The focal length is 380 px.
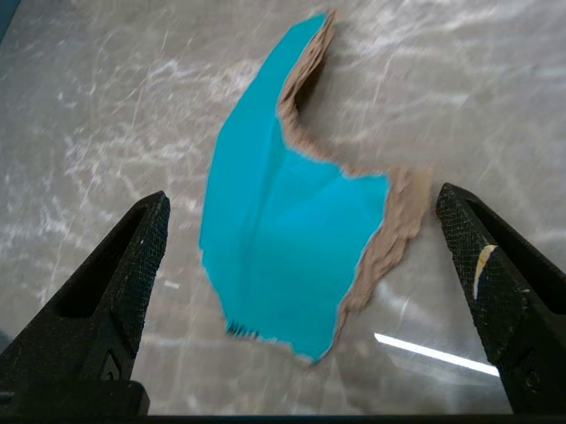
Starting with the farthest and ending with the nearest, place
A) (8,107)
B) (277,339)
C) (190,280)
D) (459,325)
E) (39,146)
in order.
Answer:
(8,107), (39,146), (190,280), (277,339), (459,325)

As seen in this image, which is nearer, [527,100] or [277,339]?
[527,100]

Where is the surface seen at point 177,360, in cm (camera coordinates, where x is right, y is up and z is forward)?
(-4.7, -6.6, 16.7)

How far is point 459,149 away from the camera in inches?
5.16

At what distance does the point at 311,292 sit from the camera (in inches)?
5.63

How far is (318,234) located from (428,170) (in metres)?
0.05

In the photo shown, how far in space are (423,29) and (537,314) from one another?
123 millimetres

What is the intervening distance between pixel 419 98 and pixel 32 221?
1.009 ft

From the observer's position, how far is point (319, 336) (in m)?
0.14

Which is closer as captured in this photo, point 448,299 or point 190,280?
point 448,299

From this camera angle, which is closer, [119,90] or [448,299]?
[448,299]

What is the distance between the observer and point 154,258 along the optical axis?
0.10 meters

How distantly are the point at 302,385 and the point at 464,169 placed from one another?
92 millimetres

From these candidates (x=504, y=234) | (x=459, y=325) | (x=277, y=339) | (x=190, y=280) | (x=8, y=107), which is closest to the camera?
(x=504, y=234)

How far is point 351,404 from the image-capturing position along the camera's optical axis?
0.12 meters

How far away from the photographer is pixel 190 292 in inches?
6.92

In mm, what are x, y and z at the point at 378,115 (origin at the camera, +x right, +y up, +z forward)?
(39, 39, 155)

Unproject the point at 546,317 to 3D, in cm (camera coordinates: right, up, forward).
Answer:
(4.9, -1.9, 7.1)

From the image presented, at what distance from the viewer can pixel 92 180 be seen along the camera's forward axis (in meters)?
0.27

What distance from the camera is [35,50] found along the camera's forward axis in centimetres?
45.0

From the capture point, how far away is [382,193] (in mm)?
136

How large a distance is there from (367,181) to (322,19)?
8.3cm

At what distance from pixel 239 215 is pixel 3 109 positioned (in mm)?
450
